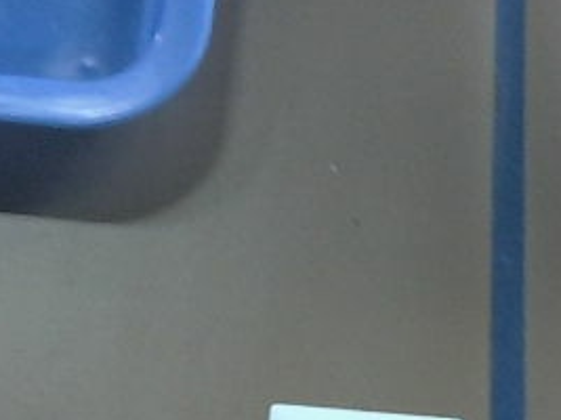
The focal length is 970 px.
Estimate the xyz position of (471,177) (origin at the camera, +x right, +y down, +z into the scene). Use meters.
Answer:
(0.060, -0.010, 0.302)

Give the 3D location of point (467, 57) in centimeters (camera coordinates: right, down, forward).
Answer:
(6.1, -5.0, 32.1)

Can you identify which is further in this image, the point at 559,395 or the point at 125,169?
the point at 125,169

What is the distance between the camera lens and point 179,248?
11.35 inches

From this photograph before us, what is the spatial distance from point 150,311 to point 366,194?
2.95 inches

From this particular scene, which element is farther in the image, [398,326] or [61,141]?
[61,141]

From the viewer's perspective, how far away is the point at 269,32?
32.2 centimetres

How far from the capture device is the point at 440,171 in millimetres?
303

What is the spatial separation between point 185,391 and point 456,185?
4.11 inches

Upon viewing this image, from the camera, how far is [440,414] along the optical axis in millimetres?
270

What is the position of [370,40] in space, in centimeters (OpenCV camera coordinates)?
(3.0, -5.6, 32.2)

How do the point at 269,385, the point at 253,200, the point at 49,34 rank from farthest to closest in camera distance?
the point at 49,34
the point at 253,200
the point at 269,385

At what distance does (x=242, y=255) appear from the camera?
0.945ft

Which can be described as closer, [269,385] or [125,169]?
[269,385]

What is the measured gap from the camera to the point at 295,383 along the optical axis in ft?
0.894

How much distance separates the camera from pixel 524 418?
0.270m

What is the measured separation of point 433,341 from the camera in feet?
0.916

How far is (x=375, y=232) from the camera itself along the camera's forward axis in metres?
0.293

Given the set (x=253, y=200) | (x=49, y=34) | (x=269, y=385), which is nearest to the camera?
(x=269, y=385)

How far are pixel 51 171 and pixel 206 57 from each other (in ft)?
0.204

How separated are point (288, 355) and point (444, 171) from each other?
0.077 metres

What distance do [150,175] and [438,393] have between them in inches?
4.26
